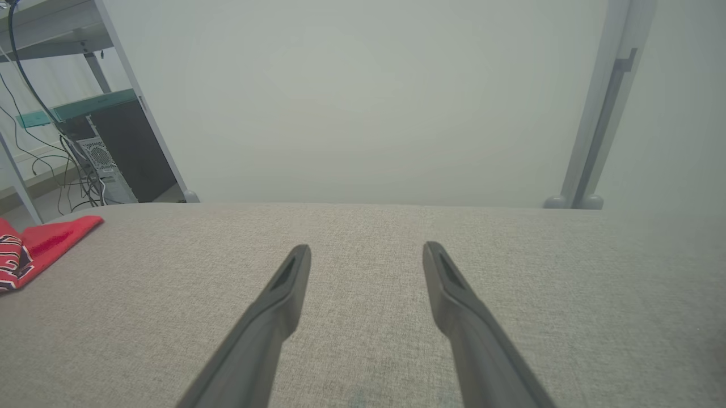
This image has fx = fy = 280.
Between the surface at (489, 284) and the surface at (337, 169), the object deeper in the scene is the surface at (337, 169).
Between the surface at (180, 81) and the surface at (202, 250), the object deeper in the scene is the surface at (180, 81).
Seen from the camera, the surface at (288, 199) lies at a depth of 700 mm.
